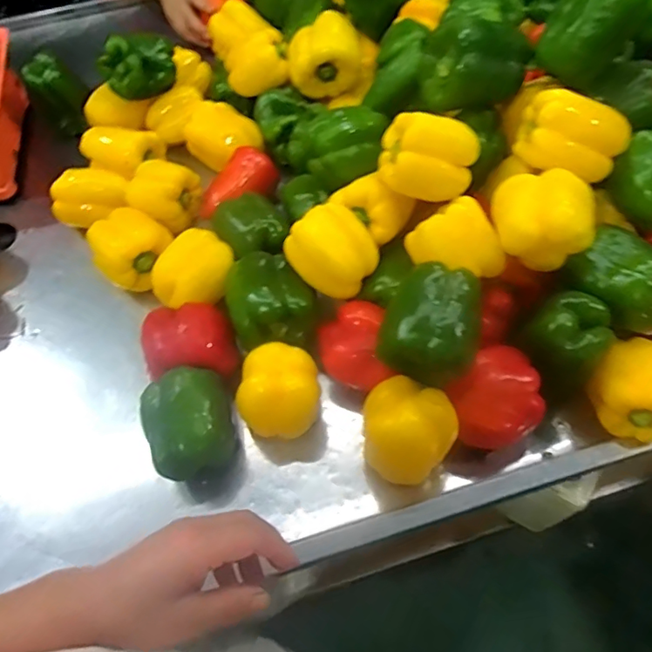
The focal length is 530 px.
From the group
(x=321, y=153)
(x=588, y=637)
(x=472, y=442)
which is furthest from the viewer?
(x=588, y=637)

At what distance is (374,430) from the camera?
0.492m

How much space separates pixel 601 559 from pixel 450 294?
3.354ft

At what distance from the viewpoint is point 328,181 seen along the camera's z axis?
64.1 centimetres

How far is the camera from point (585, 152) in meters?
0.548

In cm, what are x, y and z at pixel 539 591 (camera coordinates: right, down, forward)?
(48.0, 59.5, 119.5)

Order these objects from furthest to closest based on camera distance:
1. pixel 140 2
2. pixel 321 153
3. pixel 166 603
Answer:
pixel 140 2 → pixel 321 153 → pixel 166 603

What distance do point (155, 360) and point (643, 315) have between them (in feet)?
1.627

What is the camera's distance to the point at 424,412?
0.491 metres

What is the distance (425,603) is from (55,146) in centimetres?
117.0

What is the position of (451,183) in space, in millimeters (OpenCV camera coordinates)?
(133, -151, 565)

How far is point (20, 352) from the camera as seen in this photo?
671mm

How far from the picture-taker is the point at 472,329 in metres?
0.493

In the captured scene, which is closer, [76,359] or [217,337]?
[217,337]

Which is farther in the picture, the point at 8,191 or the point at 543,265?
the point at 8,191

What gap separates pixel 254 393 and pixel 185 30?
72.1 centimetres

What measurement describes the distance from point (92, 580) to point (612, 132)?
60.3 cm

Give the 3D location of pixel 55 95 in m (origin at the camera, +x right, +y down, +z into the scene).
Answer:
(-0.410, -0.349, 0.808)

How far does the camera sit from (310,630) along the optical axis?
1121 millimetres

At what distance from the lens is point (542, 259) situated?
0.536m

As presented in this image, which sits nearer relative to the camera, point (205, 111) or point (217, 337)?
point (217, 337)

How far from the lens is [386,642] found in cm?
114.8

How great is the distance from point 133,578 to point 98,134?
0.653 metres
